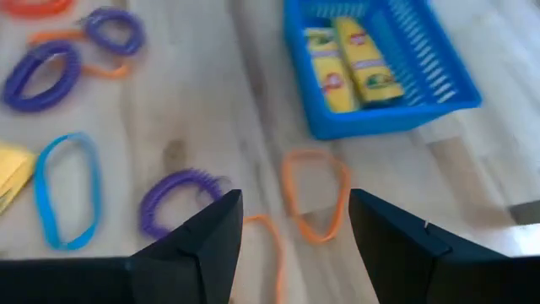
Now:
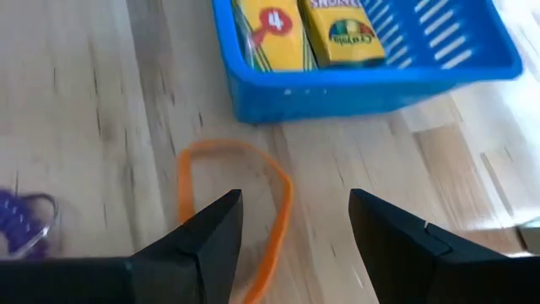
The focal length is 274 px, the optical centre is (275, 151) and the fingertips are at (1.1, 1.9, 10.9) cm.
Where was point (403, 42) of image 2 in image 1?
[413, 86]
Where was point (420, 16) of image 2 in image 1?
[422, 70]
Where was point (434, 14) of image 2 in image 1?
[431, 70]
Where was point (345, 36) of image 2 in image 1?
[376, 85]
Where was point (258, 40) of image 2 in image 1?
[326, 93]
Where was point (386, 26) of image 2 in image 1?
[402, 76]
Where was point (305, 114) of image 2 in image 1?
[356, 133]
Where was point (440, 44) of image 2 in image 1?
[435, 87]
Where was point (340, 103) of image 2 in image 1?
[375, 126]
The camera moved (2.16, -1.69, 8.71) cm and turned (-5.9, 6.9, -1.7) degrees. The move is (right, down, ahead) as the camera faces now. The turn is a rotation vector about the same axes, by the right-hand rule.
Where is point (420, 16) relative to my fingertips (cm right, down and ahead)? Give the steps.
In image 1: (422, 70)
Lens distortion: small
Corrected for the turn = (422, 70) rotated by (5.9, -6.9, 1.7) degrees = (389, 48)
Disparity in y = 48 - 16 = 32 px
Pixels from centre = 48 - 151 = -103 px
Depth = (focal length * move down - pixels from centre * move ahead) / disparity = (274 * (-1.69) - (-103) * 8.71) / 32 = (-463.06 - (-897.13)) / 32 = 434.07 / 32 = 13.6 cm
Right of the camera = (x - centre x) * depth / focal length = (420 - 275) * 13.6 / 274 = 7.2 cm
Down from the camera = (y - centre y) * depth / focal length = (16 - 151) * 13.6 / 274 = -6.7 cm
From the fingertips = (right, down, depth) - fingertips = (7.2, -6.7, 13.6) - (1.1, 1.9, 10.9) = (6.1, -8.6, 2.7) cm
Between the fingers? no
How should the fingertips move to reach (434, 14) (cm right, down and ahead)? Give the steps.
In image 1: (431, 70)
Lens distortion: small
Corrected for the turn = (431, 70) rotated by (5.9, -6.9, 1.7) degrees = (397, 48)
Disparity in x = 397 - 434 = -37 px
Pixels from centre = 397 - 275 = 122 px
Depth = (focal length * move right - pixels from centre * move ahead) / disparity = (274 * 2.16 - 122 * 8.71) / (-37) = (591.84 - 1062.62) / (-37) = -470.78 / (-37) = 12.7 cm
Right of the camera = (x - centre x) * depth / focal length = (434 - 275) * 12.7 / 274 = 7.4 cm
Down from the camera = (y - centre y) * depth / focal length = (14 - 151) * 12.7 / 274 = -6.3 cm
From the fingertips = (right, down, depth) - fingertips = (7.4, -6.3, 12.7) - (1.1, 1.9, 10.9) = (6.3, -8.2, 1.8) cm
Between the fingers? no
